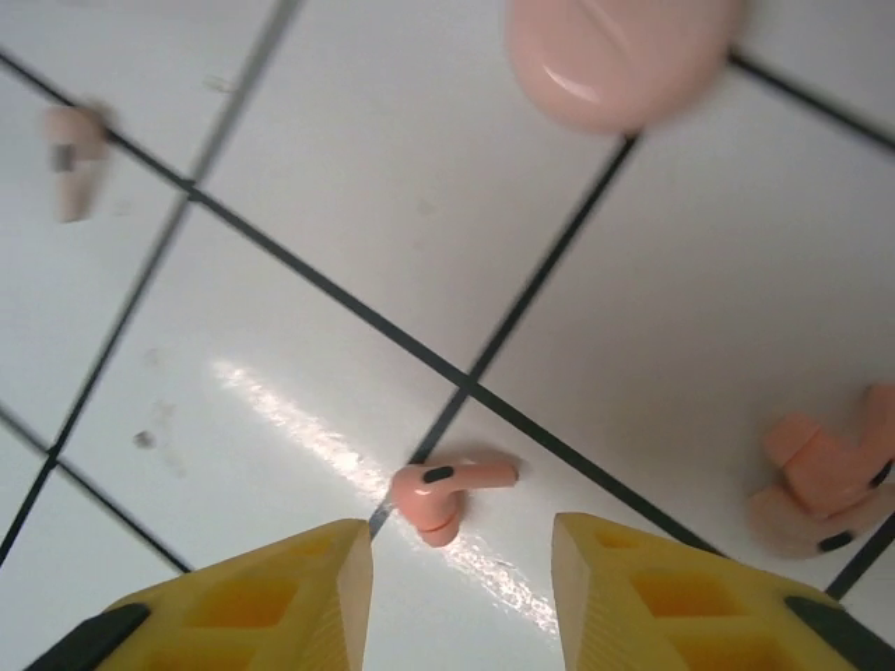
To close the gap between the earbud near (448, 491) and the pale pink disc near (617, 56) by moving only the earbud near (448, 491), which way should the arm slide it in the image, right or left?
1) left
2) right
2) right
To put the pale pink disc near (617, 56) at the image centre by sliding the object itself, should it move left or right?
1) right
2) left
2) left
